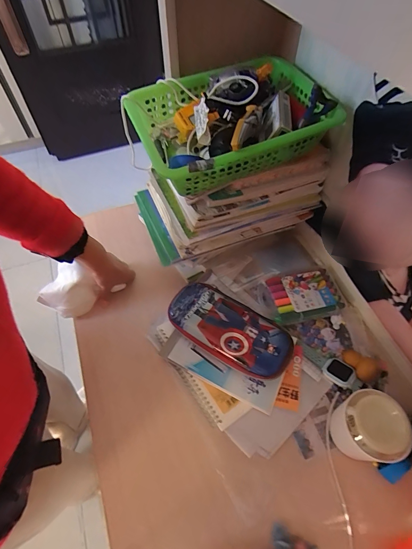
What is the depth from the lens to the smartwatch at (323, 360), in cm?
53.0
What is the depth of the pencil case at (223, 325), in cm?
54.2
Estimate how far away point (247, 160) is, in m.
0.45
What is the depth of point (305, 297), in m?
0.58
